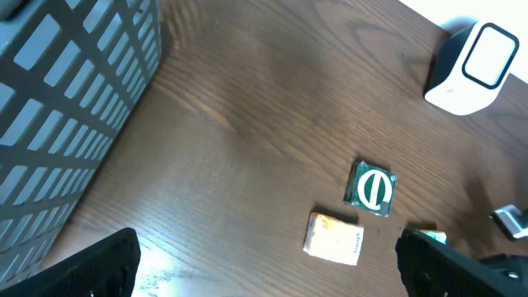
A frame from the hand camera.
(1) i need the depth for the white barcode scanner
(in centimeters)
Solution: 39.5 centimeters
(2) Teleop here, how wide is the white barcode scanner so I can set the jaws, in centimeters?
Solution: 10.7 centimeters
